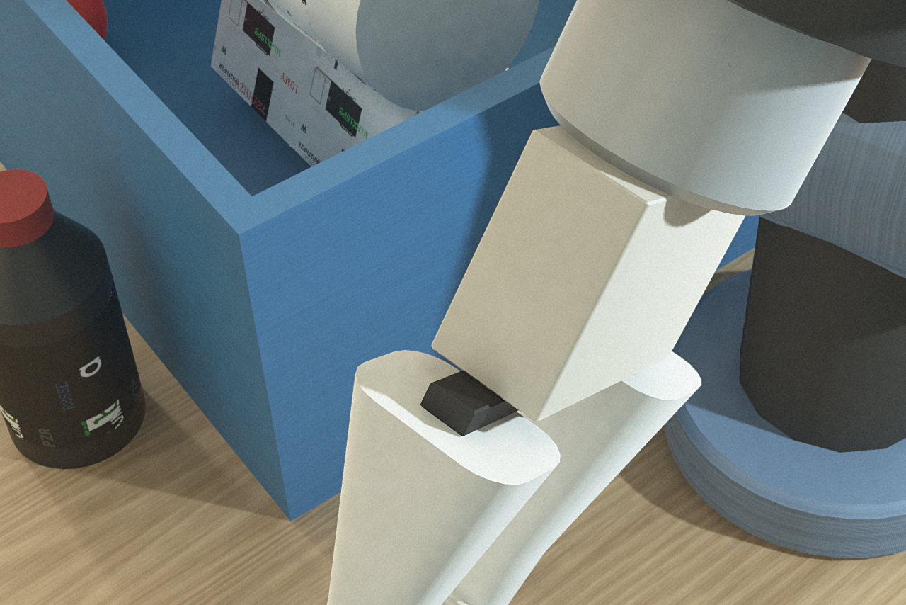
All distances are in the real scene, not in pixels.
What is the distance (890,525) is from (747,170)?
38.7 cm

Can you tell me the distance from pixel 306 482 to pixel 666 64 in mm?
418

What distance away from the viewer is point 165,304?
702 mm

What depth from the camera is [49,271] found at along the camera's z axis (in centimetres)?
64.6

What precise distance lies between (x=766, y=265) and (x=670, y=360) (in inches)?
10.11

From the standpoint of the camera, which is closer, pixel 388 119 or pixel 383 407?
pixel 383 407

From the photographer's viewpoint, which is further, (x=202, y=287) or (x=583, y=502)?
(x=202, y=287)

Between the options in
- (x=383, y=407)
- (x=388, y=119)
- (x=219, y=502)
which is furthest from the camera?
(x=388, y=119)

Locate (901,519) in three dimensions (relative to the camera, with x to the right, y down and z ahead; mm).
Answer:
(177, 85, 651)

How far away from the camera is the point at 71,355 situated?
66.8 centimetres

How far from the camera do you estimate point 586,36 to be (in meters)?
0.307

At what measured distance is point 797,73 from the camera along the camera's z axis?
0.294m

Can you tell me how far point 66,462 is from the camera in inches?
28.07

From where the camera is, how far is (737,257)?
78.9cm

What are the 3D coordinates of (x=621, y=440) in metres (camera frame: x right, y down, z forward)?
(0.038, 0.031, 0.370)

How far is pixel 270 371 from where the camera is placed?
0.625 meters

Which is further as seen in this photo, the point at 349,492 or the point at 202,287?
the point at 202,287

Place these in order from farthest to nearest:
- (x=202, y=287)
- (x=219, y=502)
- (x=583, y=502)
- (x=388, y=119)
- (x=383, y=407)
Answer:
(x=388, y=119) > (x=219, y=502) > (x=202, y=287) > (x=583, y=502) > (x=383, y=407)

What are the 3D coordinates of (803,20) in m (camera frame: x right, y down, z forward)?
(0.058, -0.047, 0.274)

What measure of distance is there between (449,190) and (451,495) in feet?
1.072

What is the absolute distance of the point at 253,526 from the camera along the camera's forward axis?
69.3cm

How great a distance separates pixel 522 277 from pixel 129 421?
0.439m

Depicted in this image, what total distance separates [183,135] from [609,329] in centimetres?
32.0
